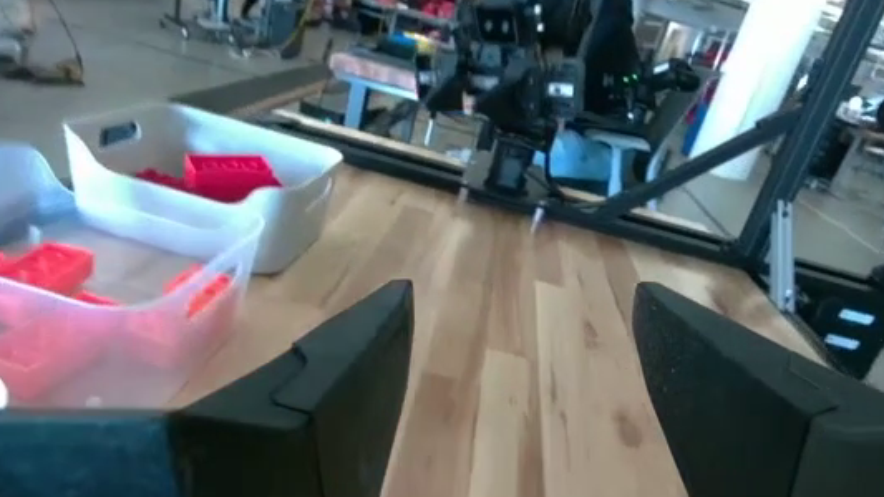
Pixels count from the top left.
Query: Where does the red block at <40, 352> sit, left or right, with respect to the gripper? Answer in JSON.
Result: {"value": "left"}
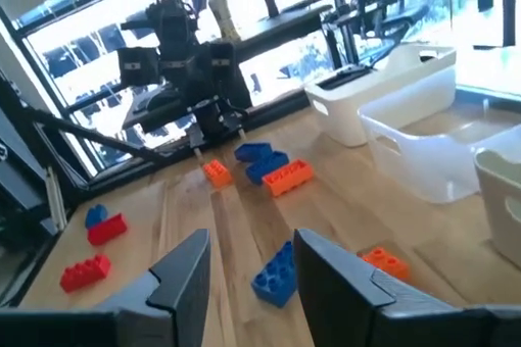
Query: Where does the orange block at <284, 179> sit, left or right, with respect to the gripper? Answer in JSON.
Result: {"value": "right"}
